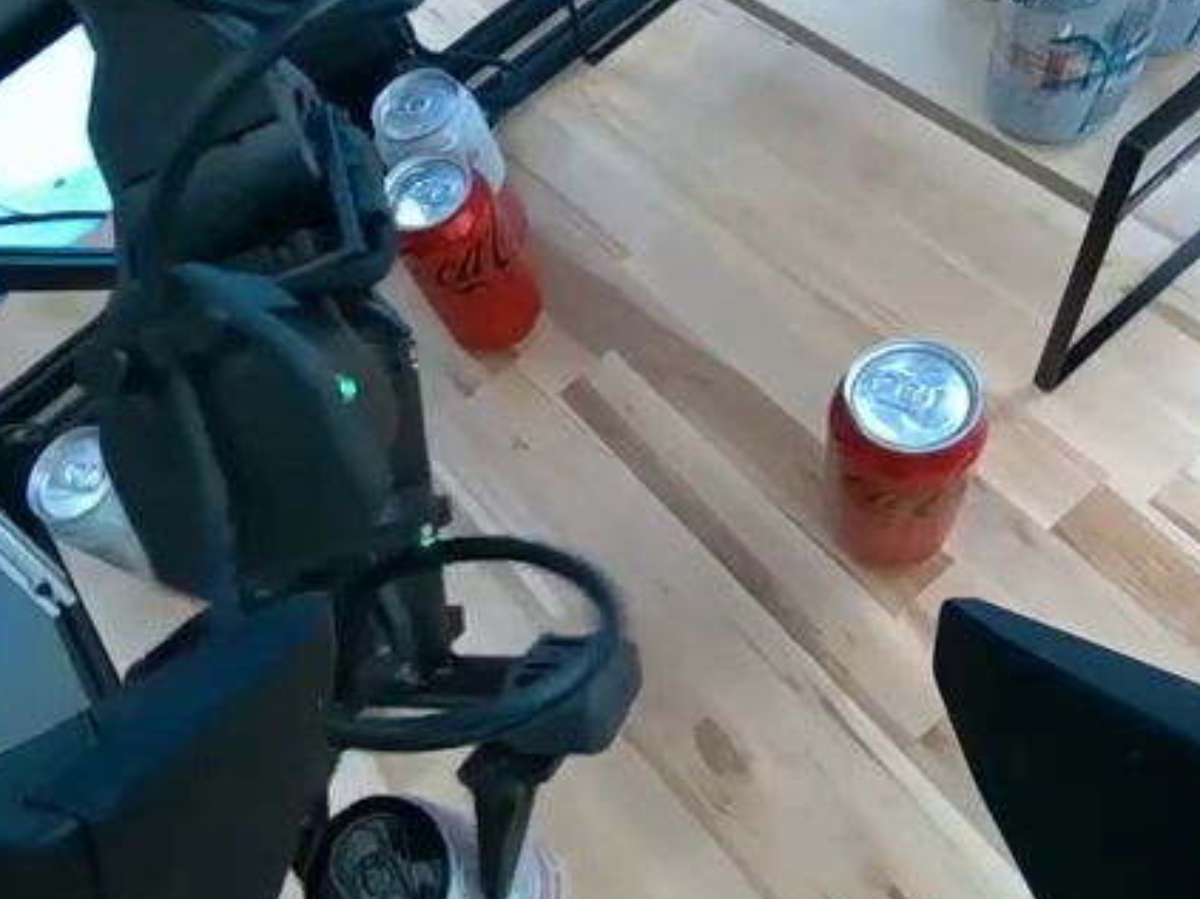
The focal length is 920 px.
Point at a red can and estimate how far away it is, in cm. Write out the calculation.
Position in the image: (905, 419)
Edge pixels: (828, 447), (978, 457)
Size in pixels = sqrt((978 - 828)**2 + (457 - 447)**2) = 150 px
Physical size ~ 6.0 cm
Depth = focal length * physical size / size in pixels = 920 * 6.0 / 150 = 36.8 cm
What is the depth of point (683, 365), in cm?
55.5
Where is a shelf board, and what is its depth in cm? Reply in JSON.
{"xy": [880, 15], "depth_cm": 43.8}
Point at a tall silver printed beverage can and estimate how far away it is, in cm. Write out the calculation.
Position in the image: (1081, 4)
Edge pixels: (997, 33), (1145, 58)
Size in pixels = sqrt((1145 - 997)**2 + (58 - 33)**2) = 150 px
Physical size ~ 5.5 cm
Depth = focal length * physical size / size in pixels = 920 * 5.5 / 150 = 33.7 cm
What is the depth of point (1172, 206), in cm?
51.9
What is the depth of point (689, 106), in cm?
64.5
